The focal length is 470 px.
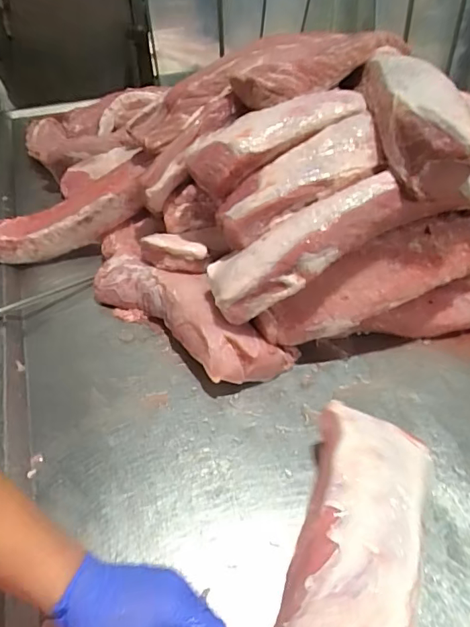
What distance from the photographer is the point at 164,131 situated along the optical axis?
907mm

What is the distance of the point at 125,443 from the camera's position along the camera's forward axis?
62.4 centimetres

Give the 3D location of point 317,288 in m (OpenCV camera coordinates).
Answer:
(0.121, -0.036, 0.698)

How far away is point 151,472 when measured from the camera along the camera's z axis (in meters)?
0.585

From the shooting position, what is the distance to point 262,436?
2.061 feet

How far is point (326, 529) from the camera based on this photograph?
1.524 feet

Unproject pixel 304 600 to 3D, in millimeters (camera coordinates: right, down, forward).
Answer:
(61, 252, 417)

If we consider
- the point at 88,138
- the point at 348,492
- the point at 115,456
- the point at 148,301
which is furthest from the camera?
the point at 88,138

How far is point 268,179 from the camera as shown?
71.9 centimetres

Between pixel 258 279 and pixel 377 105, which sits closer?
pixel 258 279

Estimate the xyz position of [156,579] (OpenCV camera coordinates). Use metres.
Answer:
(-0.065, 0.219, 0.391)

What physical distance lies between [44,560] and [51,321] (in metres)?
0.541

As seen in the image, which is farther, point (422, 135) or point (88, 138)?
point (88, 138)

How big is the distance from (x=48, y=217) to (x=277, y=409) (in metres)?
0.629

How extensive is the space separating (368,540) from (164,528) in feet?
0.725

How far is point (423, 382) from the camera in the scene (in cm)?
70.0

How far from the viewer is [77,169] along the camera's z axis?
110.2 centimetres

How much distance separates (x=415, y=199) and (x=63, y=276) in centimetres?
64.8

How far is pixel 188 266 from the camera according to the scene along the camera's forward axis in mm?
819

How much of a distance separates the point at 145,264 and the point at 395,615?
2.091ft

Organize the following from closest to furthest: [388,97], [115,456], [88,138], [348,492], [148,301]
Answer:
1. [348,492]
2. [115,456]
3. [388,97]
4. [148,301]
5. [88,138]

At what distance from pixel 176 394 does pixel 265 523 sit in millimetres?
227

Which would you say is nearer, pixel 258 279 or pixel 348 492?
pixel 348 492
